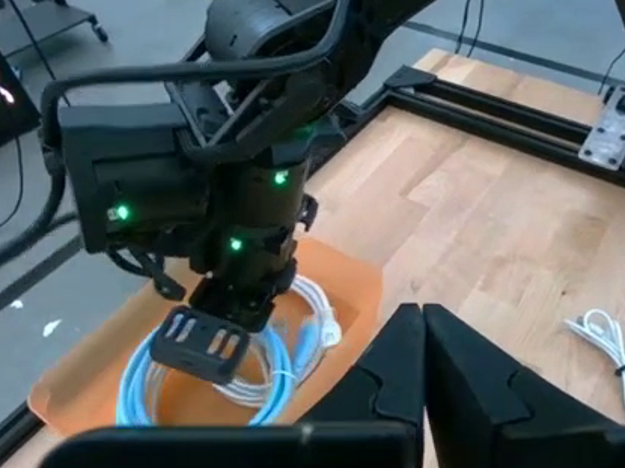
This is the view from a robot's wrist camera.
Question: Tell me the distance from the viewpoint to the surface at [246, 330]. Use centimeters. No need to be exact. Answer in JSON.
Answer: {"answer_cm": 35}

Question: distance from camera to the surface at [100, 166]? Use centimeters. No need to be exact. Answer in JSON.
Answer: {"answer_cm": 25}

Question: Report the depth value at the surface at [106, 277]. Use centimeters. No need to be exact. Answer in JSON.
Answer: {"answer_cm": 176}

Question: Let me know the depth of the surface at [562, 304]. Use centimeters. No need to be exact. Answer in JSON.
Answer: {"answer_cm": 47}

Question: Guess how far the surface at [529, 385] is from the lens. Use centimeters. No need to be exact. Answer in JSON.
Answer: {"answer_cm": 6}

Question: Depth of the surface at [511, 405] from the viewer? Use centimeters. No need to be exact. Answer in JSON.
Answer: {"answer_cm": 6}

